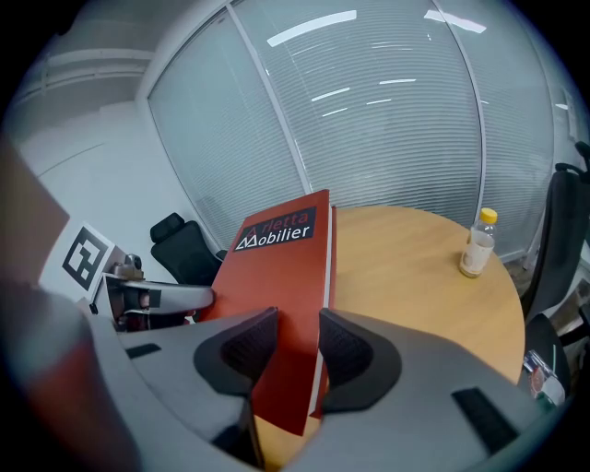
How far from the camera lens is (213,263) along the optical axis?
1.205 m

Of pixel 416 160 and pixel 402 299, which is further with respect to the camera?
pixel 416 160

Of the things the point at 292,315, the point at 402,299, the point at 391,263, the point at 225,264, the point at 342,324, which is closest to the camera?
the point at 342,324

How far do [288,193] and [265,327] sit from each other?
842 millimetres

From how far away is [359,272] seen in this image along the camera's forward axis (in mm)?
380

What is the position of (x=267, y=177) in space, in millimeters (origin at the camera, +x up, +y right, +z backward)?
(382, -179, -826)

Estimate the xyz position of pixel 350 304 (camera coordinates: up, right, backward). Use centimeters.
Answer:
(-16.2, 13.3, -30.7)

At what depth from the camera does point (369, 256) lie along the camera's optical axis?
0.416m

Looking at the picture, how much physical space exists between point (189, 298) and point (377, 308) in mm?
352

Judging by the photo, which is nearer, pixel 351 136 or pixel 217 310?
pixel 217 310

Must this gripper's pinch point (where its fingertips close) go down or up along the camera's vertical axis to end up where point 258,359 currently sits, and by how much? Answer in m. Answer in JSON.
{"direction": "down", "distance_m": 0.030}

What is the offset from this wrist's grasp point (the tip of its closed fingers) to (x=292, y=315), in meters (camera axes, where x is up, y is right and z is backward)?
(-0.014, 0.004, -0.003)

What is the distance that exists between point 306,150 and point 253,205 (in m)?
0.515

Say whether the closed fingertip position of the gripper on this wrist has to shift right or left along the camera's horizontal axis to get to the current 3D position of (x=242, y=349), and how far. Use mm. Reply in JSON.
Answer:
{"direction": "left", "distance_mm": 23}

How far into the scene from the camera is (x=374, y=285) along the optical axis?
1.067 feet

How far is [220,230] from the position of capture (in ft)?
3.934

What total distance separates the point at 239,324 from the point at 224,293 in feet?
0.289

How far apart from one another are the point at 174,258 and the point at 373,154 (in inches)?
65.19

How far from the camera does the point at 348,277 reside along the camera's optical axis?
1.242 ft

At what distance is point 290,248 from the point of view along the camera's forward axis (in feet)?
0.467

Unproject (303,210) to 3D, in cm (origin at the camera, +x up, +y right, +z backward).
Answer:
(3.3, 0.9, -16.3)

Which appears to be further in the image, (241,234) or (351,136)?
(351,136)

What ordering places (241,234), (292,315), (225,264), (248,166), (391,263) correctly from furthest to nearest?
1. (248,166)
2. (391,263)
3. (241,234)
4. (225,264)
5. (292,315)

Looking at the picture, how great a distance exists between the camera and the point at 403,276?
1.018 feet

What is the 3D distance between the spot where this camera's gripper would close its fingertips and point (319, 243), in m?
0.062

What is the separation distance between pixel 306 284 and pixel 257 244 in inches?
3.11

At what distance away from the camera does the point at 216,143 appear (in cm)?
75.3
